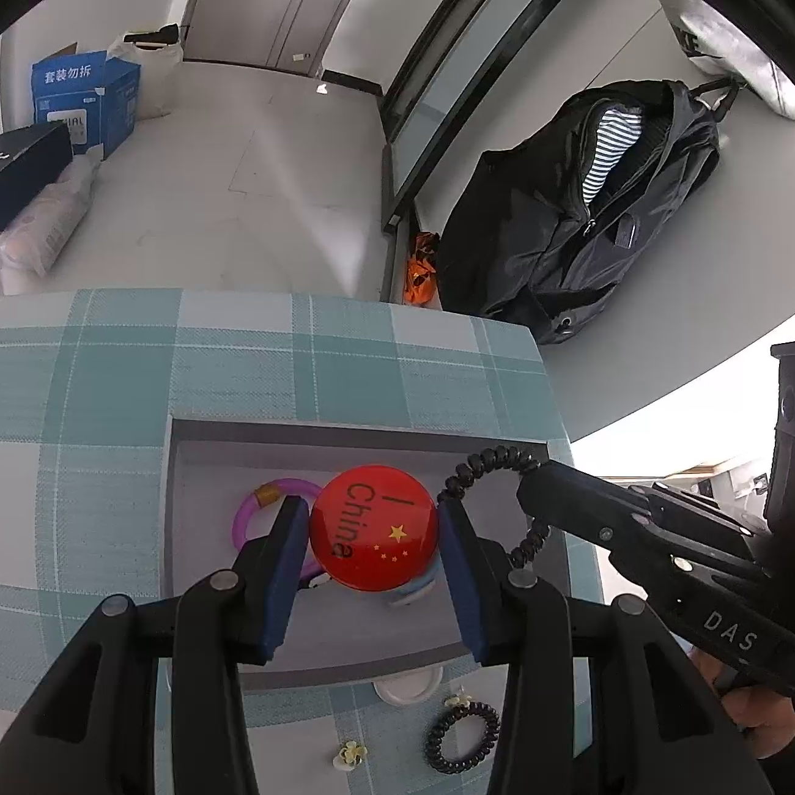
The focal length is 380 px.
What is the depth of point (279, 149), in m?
1.01
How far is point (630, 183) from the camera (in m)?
0.27
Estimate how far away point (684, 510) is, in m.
0.11
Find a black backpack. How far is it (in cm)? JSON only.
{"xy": [529, 255], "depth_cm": 37.5}
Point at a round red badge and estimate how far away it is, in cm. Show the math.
Location: (372, 520)
Edges: (373, 465), (373, 591)
Size in pixels = 591 - 465 = 126 px
Actual size: about 4.1 cm
Distance from the camera = focal length * actual size / size in pixels = 380 * 4.1 / 126 = 12.4 cm
